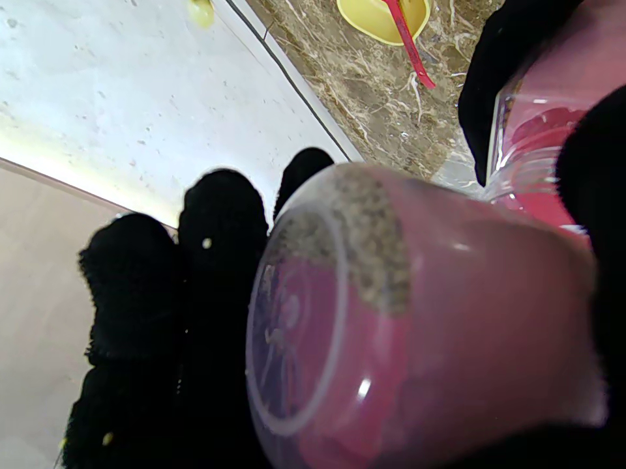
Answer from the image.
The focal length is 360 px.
Along the camera's viewing axis, the spot at pixel <255, 73> is 543 mm out.
Of the spot at pixel <432, 34> and the spot at pixel <317, 109>, the one farther from the camera is the spot at pixel <317, 109>.
The spot at pixel <65, 370> lies at roughly 458 mm from the camera.
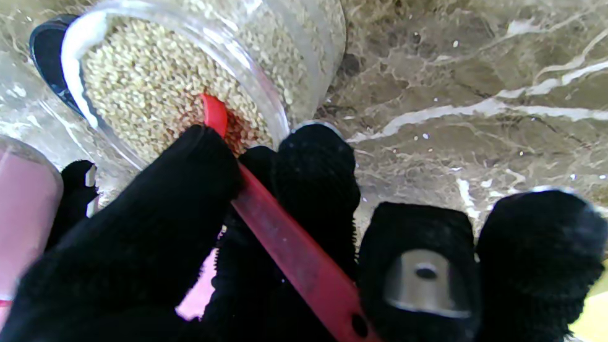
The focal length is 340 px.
Along the camera's viewing axis, the red scoop at <297, 251> is 77 mm out.
Of the spot at pixel <456, 262> and the spot at pixel <391, 64>, the one farther from the camera is the spot at pixel <391, 64>.
The spot at pixel <143, 187> lies at roughly 73 mm from the camera.
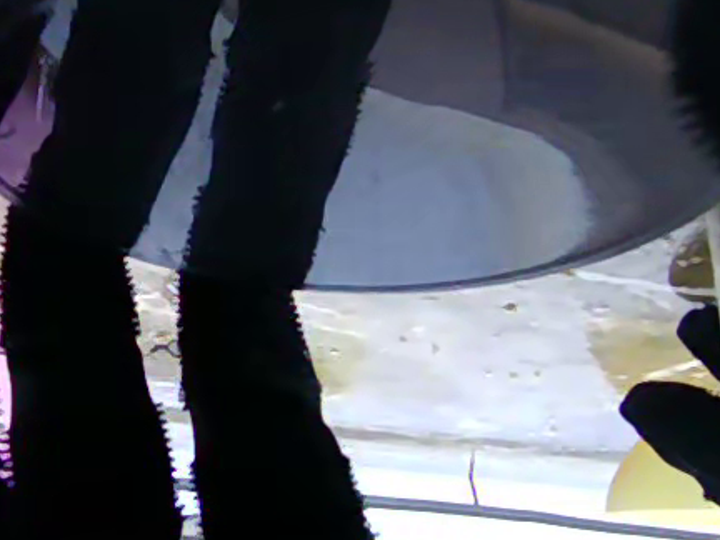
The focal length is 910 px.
Along the camera's viewing axis, the spot at pixel <502, 360> is 319 mm out.
Of the spot at pixel <470, 349> and the spot at pixel <624, 139>, the one farther from the camera is the spot at pixel <470, 349>.
The spot at pixel <89, 25> lies at roughly 84 mm from the camera.
